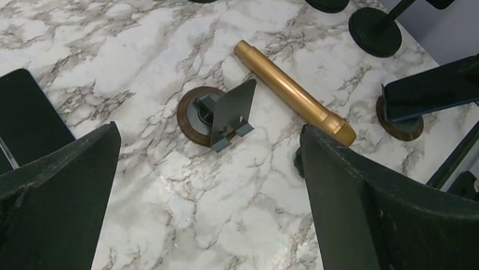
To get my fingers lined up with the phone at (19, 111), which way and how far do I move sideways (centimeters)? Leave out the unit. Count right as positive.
-25
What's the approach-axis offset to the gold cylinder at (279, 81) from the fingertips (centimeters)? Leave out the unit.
29
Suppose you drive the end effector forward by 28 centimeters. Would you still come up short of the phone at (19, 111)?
No
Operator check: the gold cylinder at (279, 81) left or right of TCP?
right
